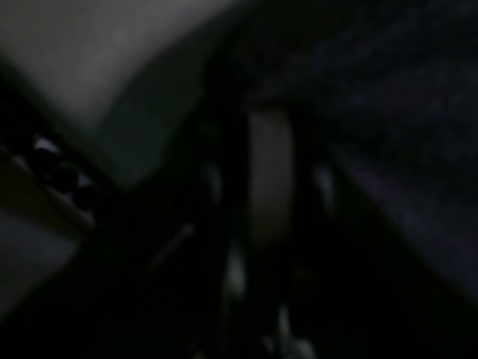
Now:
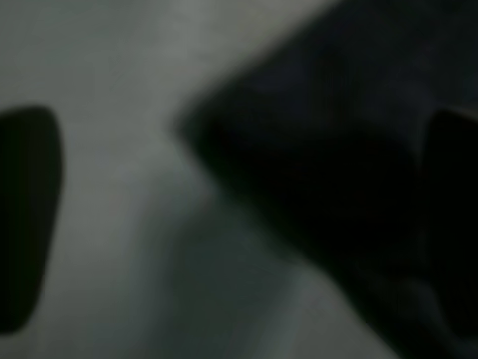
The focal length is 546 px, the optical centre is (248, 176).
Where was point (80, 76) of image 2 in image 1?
out of view
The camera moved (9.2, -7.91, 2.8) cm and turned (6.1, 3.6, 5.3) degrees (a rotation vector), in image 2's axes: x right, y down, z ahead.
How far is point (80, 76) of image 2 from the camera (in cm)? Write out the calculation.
Same point in image 1: out of view, so can't triangulate
Estimated depth ≈ 12.7 cm
